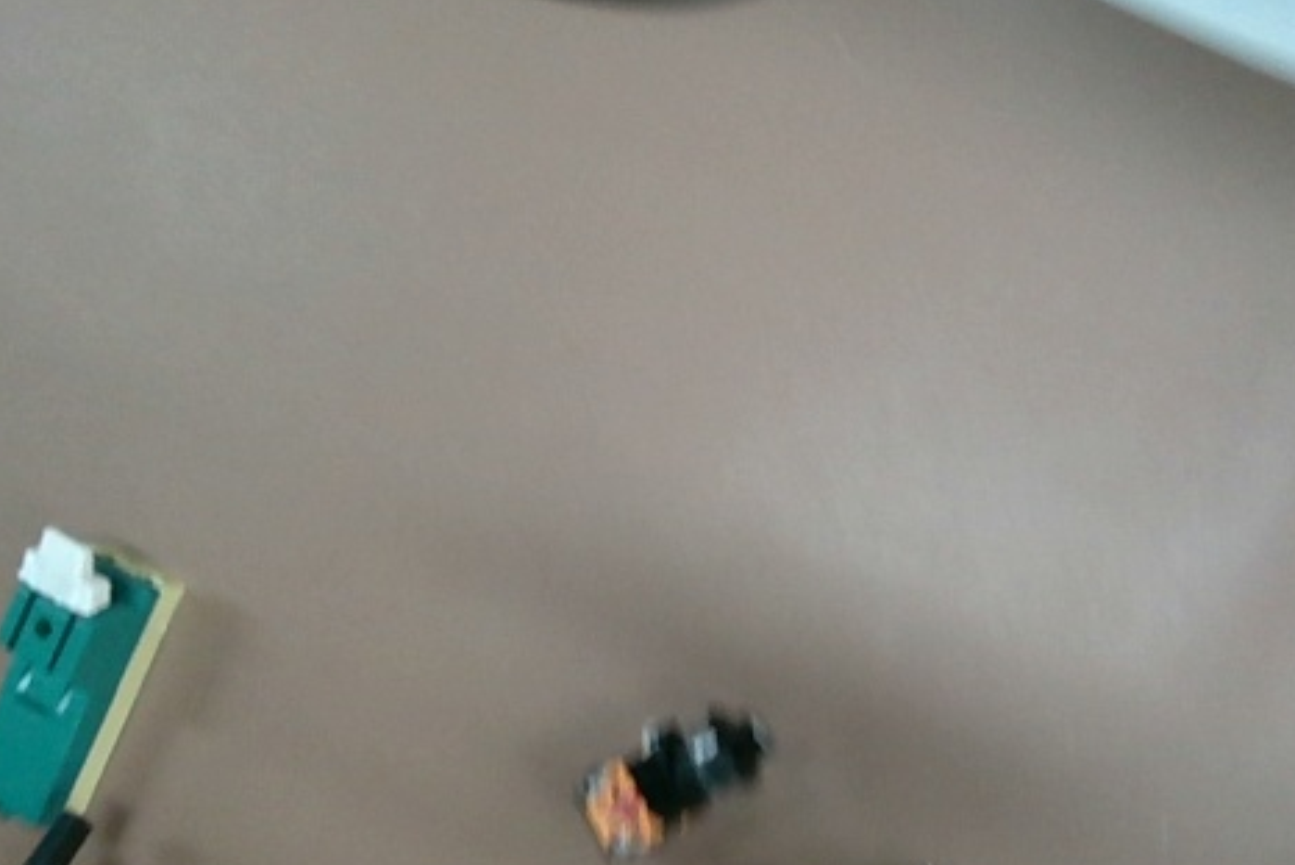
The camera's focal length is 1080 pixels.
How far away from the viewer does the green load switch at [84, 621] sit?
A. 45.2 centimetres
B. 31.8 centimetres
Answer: A
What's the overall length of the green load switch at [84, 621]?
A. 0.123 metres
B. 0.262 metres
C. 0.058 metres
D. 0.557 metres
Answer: A
